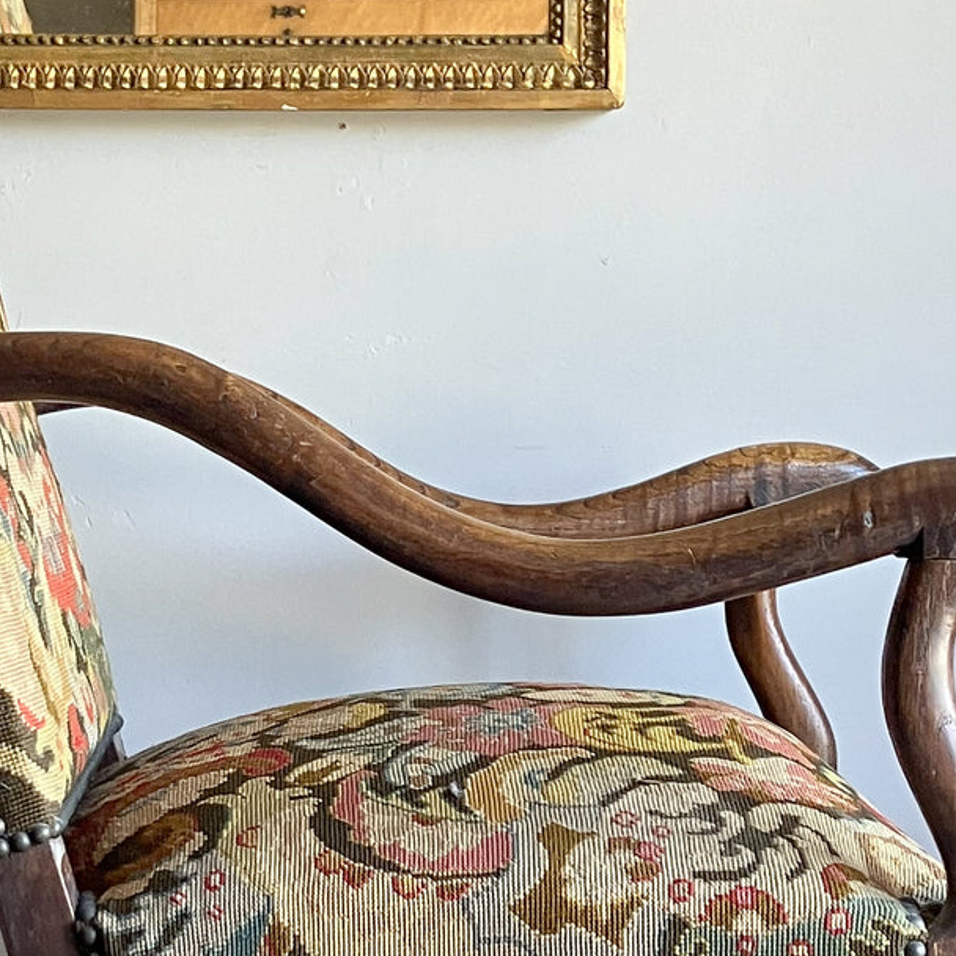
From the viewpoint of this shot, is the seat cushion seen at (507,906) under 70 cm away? Nope.
